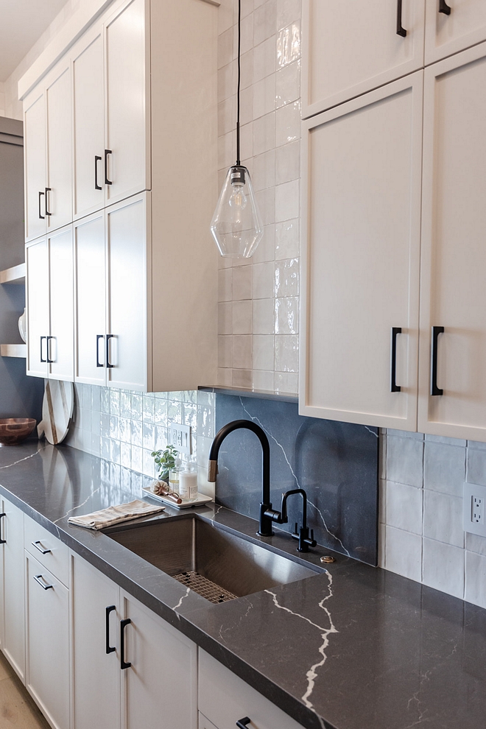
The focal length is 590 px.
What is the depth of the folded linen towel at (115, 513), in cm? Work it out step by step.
Edge pixels: (76, 526), (156, 505)
Real size ~ 28.5 cm
Size in the image = sqrt((156 - 76)**2 + (526 - 505)**2) = 83 px
Distance = focal length * real size / size in the image = 590 * 28.5 / 83 = 202.6 cm
